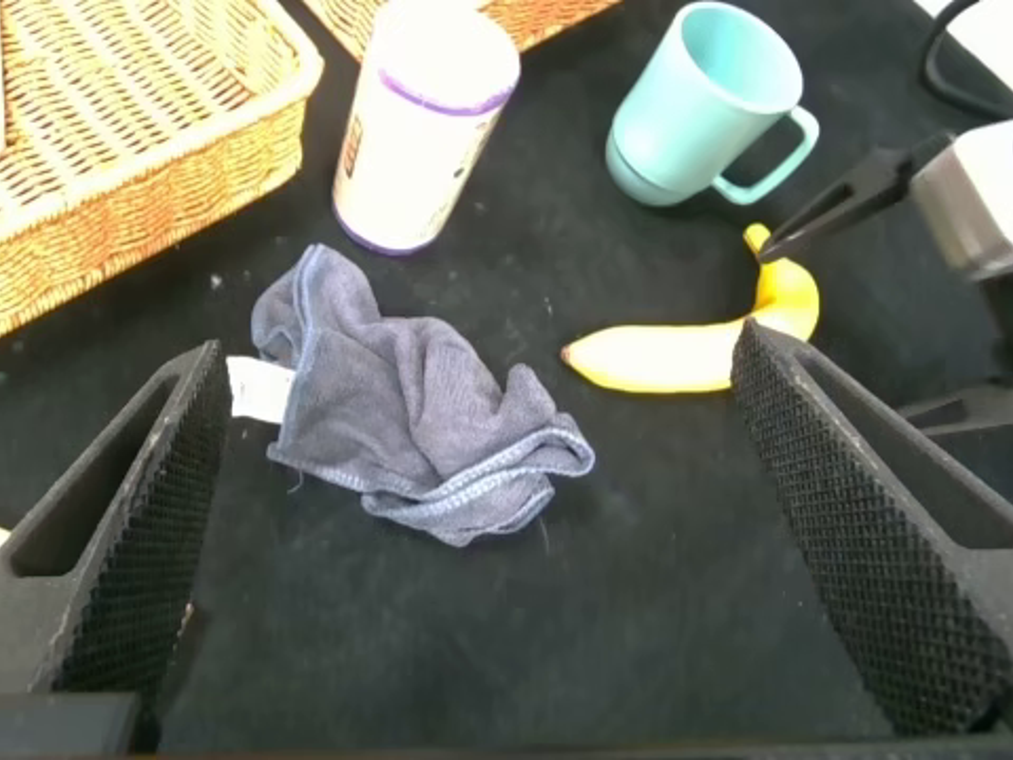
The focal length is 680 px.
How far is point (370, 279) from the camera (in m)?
0.36
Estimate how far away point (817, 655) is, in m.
0.34
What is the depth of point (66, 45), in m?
0.36
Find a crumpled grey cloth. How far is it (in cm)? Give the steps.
Position in the image: (406, 402)
Edge pixels: (252, 325), (547, 502)
Apparent size = √((547 - 252)² + (502 - 325)²) = 344 px
Actual size ≈ 15.6 cm
Depth = focal length × actual size / apparent size = 680 × 15.6 / 344 = 30.8 cm
